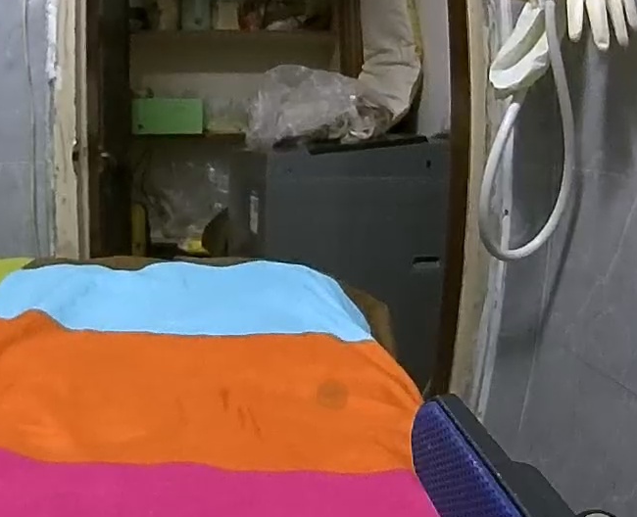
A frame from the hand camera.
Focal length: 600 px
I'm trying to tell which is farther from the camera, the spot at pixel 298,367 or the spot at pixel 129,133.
the spot at pixel 129,133
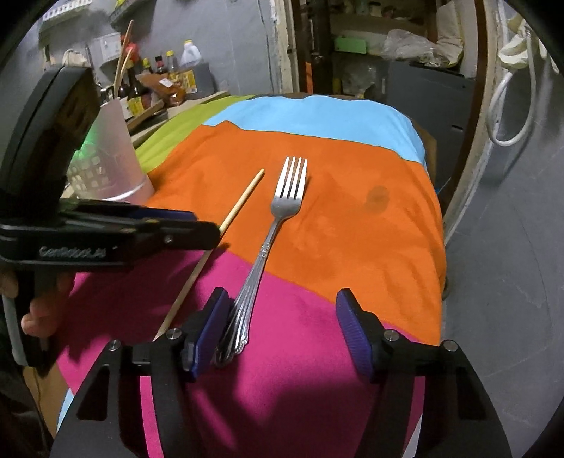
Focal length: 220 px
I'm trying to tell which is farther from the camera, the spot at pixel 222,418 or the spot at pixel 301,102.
the spot at pixel 301,102
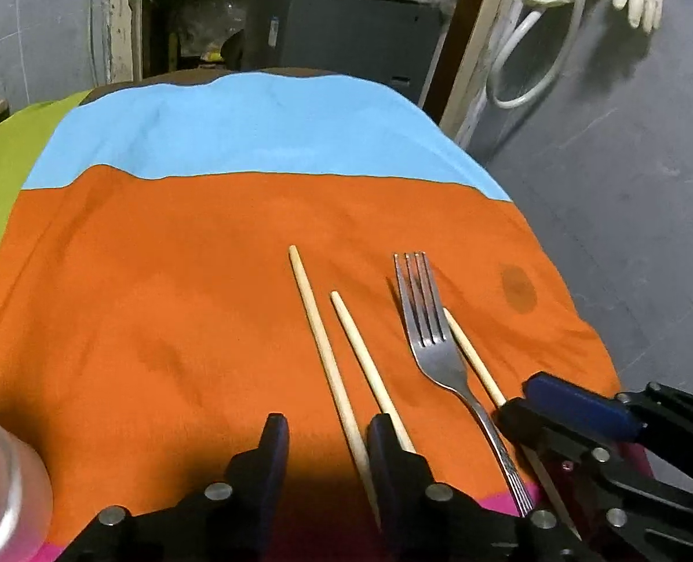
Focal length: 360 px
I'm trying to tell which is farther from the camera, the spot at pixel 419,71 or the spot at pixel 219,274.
the spot at pixel 419,71
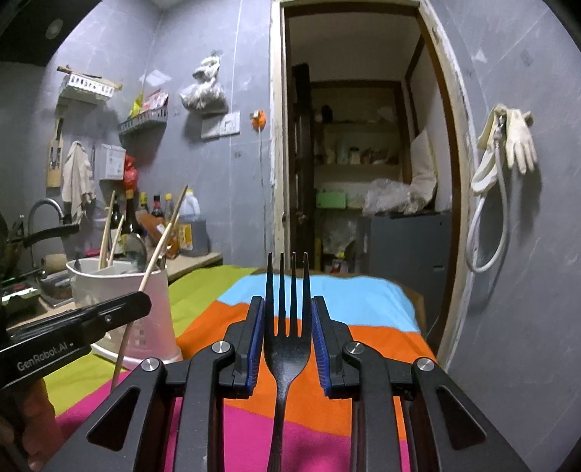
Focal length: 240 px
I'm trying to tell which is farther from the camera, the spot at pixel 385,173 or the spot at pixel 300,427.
the spot at pixel 385,173
